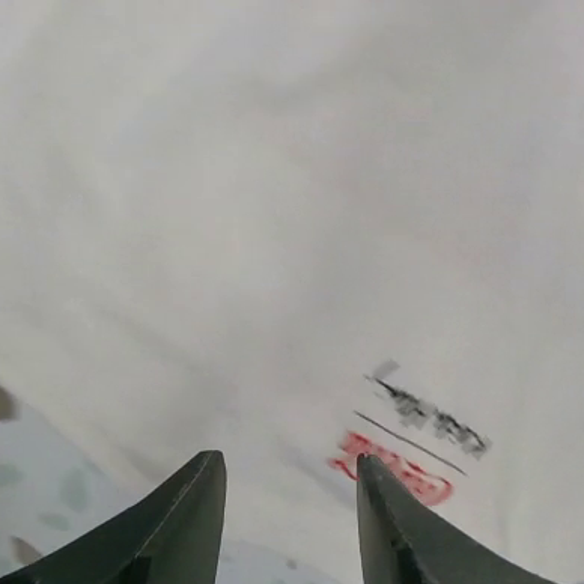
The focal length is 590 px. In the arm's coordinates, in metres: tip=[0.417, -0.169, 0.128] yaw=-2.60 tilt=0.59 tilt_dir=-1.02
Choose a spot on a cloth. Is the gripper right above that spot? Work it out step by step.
Cloth: pixel (199, 211)
Going straight down, the gripper lands at: (300, 357)
Offset right in the image ~ -0.041 m
Offset up in the image ~ 0.062 m
Image right, in the arm's axes = (cos(yaw), sin(yaw)) = (cos(-2.60), sin(-2.60)) = (-0.857, -0.516)
Image up, in the arm's axes = (-sin(yaw), cos(yaw)) = (0.516, -0.857)
Move = offset right * image right + offset up * image up = -0.041 * (-0.857, -0.516) + 0.062 * (0.516, -0.857) = (0.067, -0.032) m
Goal = tip + move = (0.417, -0.169) + (0.067, -0.032) = (0.484, -0.201) m
Distance to move = sqrt(0.067**2 + (-0.032)**2) = 0.074 m
Lined up (within 0.02 m)? 0.074 >= 0.02, so no
